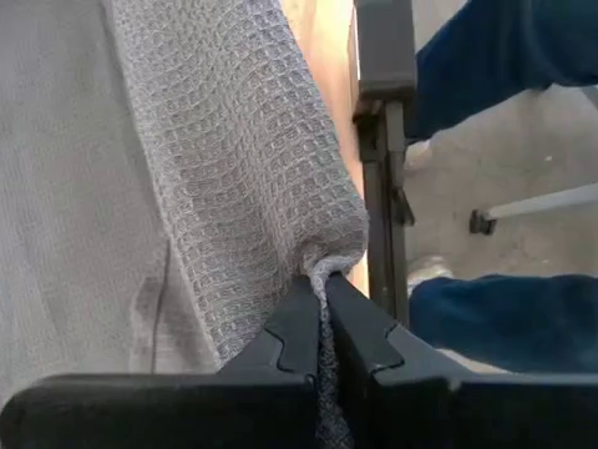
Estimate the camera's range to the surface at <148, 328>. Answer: I'd estimate 231 mm.
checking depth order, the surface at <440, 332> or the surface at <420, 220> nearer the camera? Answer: The surface at <440, 332> is nearer.
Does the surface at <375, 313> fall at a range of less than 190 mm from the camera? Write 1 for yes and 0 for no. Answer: 1
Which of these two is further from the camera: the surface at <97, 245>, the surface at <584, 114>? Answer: It would be the surface at <584, 114>.
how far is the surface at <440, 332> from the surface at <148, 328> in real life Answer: 648 mm or so.
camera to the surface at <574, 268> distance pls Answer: Around 977 mm.
